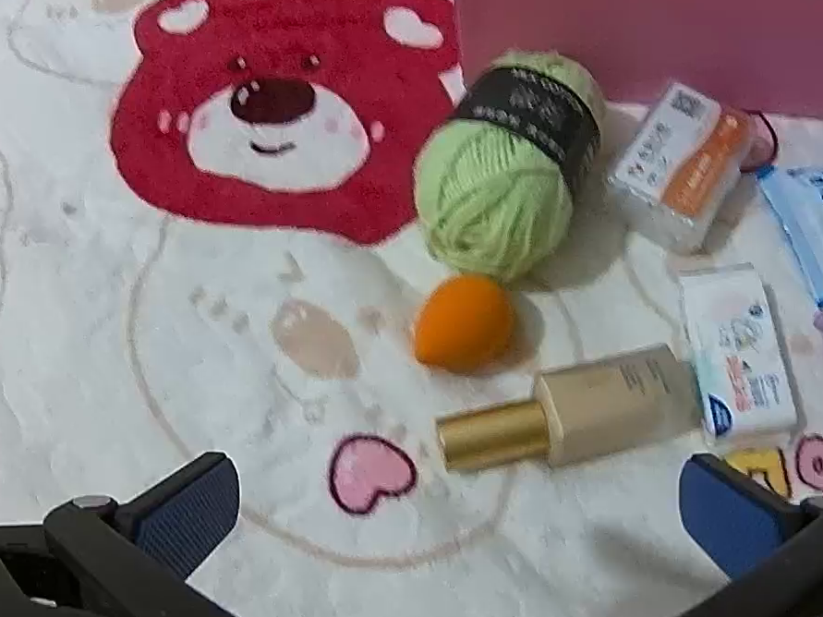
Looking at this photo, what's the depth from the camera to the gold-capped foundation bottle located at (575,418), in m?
Roughly 0.292 m from the viewpoint.

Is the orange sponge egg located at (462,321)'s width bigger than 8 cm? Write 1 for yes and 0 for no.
0

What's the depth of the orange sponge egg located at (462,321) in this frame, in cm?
31.2 cm.

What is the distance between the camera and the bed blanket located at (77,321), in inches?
The depth is 13.8 in.

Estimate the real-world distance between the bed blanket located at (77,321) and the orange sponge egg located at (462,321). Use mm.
The distance is about 219 mm.

